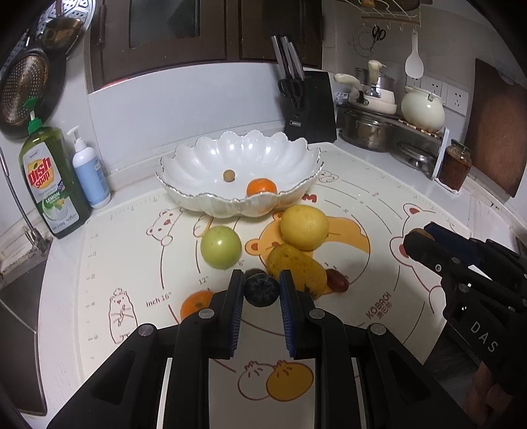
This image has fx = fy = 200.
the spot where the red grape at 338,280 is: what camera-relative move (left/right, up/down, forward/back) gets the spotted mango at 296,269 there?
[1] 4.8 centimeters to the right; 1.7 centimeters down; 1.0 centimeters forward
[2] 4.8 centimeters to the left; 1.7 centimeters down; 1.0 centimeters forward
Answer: 1
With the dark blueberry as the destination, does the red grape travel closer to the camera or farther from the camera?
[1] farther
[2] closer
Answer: 2
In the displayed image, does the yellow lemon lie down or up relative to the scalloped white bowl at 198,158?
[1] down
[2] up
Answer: 1
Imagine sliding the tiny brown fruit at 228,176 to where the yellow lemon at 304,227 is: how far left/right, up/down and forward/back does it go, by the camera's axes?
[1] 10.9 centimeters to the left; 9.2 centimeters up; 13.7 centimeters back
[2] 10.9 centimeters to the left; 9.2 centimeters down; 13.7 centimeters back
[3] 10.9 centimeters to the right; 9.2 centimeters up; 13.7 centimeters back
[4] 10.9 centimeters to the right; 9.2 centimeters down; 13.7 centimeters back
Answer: 4
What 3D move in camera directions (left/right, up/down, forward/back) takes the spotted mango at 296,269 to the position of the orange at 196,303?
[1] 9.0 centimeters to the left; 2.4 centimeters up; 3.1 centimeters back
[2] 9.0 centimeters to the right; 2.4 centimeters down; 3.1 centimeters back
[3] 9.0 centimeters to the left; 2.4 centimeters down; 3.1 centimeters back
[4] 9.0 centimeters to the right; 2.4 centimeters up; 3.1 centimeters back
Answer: 3
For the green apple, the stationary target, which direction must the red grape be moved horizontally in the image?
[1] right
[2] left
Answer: 2
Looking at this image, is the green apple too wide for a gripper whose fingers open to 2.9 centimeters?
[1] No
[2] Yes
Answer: 2
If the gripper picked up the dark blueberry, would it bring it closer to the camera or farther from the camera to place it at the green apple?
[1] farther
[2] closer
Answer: 1
